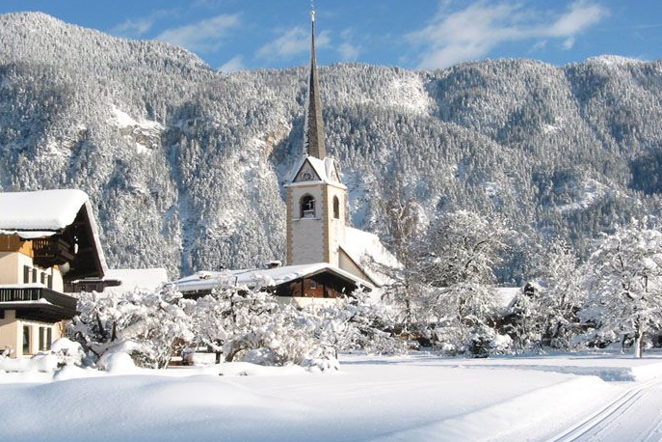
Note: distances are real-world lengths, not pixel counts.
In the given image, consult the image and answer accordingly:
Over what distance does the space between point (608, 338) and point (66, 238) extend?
116 ft

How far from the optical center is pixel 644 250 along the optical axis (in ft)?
153

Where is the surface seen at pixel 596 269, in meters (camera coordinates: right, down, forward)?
(15.92, 2.91, 48.61)

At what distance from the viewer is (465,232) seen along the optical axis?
1962 inches

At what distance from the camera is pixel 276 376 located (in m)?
25.2

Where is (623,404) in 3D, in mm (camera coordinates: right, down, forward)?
(6803, 4264, 18850)

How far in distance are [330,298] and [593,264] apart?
17.1 metres

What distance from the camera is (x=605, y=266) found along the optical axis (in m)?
47.6

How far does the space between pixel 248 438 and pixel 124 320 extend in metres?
17.6

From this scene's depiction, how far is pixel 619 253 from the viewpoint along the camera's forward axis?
4705cm

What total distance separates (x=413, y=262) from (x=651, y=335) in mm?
23197

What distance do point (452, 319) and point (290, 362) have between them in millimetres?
20909

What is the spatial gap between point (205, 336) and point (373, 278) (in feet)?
144

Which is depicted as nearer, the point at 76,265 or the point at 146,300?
the point at 146,300

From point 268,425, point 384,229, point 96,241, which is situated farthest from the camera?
point 384,229

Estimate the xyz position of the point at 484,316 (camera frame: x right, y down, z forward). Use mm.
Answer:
(9366, 5803, 49663)

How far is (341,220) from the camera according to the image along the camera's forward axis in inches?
2960

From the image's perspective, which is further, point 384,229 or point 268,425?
point 384,229

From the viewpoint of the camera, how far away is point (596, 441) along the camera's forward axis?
12995mm

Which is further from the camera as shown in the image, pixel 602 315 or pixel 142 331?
pixel 602 315

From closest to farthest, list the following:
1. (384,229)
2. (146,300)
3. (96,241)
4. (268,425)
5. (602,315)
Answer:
(268,425)
(146,300)
(96,241)
(602,315)
(384,229)

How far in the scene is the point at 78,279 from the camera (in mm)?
41264

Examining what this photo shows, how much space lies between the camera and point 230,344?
99.8ft
